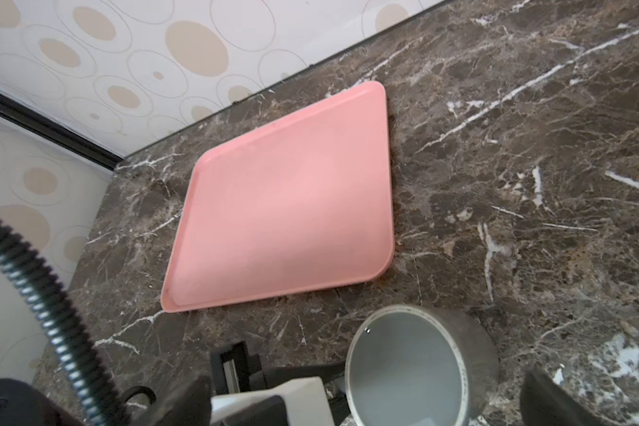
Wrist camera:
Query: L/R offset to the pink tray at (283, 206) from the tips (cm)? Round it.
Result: 11 centimetres left
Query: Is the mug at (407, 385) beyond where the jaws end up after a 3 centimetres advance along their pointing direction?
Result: yes
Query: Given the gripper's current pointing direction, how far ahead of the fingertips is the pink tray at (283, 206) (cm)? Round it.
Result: 34 centimetres
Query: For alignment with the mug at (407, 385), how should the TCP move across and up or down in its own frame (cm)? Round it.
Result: 3 centimetres right, 9 centimetres down
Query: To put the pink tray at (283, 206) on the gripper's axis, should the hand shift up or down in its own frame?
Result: down
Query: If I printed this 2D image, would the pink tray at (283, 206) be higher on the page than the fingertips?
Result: yes
